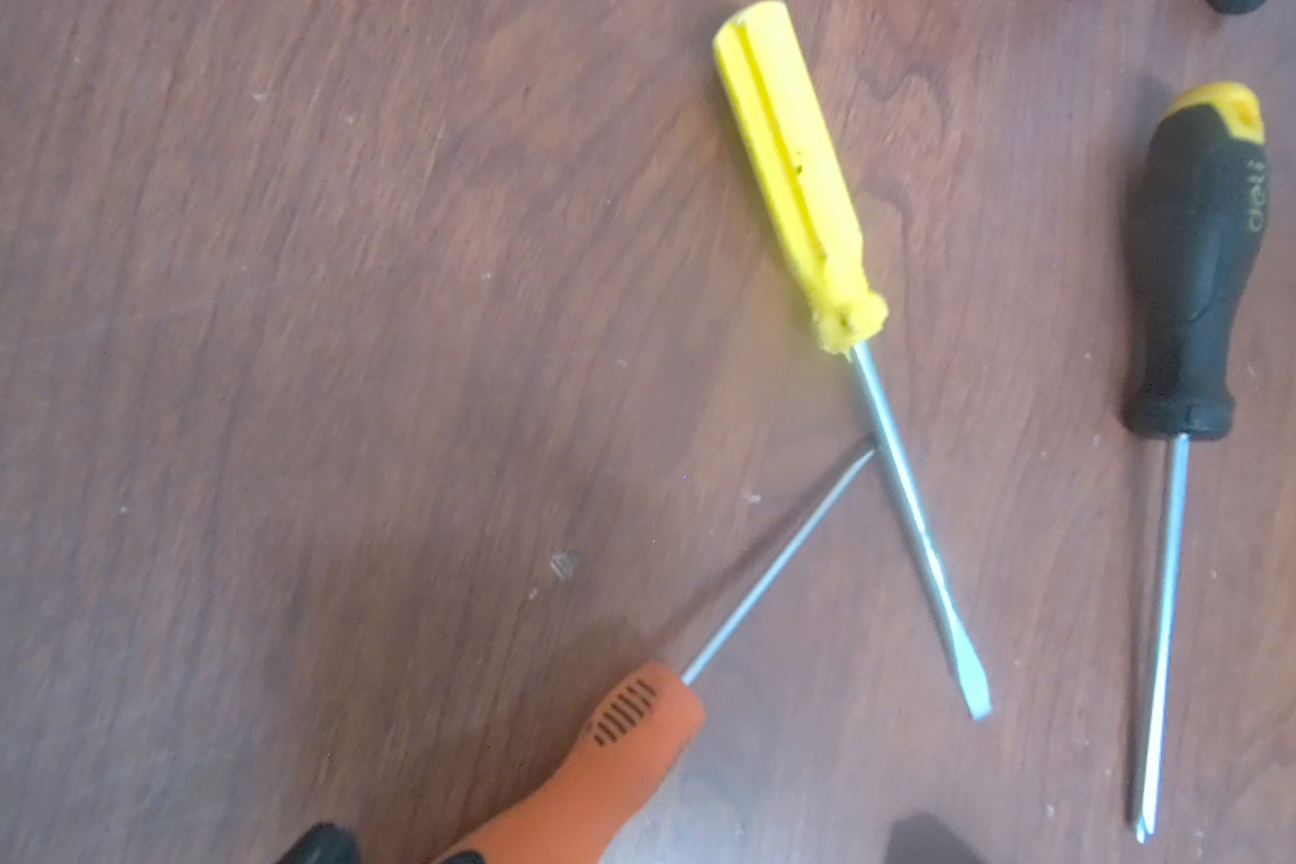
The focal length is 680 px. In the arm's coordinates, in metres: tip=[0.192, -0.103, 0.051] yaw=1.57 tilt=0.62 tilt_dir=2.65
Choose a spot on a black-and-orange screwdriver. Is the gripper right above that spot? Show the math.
Black-and-orange screwdriver: pixel (566, 798)
Where the gripper would land: (575, 754)
Error right in the image: about -0.002 m
Error up in the image: about -0.007 m
Image right, in the arm's axes = (cos(yaw), sin(yaw)) = (cos(1.57), sin(1.57)) = (0.001, 1.000)
Image up, in the arm's axes = (-sin(yaw), cos(yaw)) = (-1.000, 0.001)
Move = error right * image right + error up * image up = -0.002 * (0.001, 1.000) + (-0.007) * (-1.000, 0.001) = (0.007, -0.002) m
New position = tip + move = (0.192, -0.103) + (0.007, -0.002) = (0.199, -0.105) m
Length of the move = sqrt(0.007^2 + (-0.002)^2) = 0.007 m
Lined up (within 0.02 m)? 0.007 < 0.02, so yes
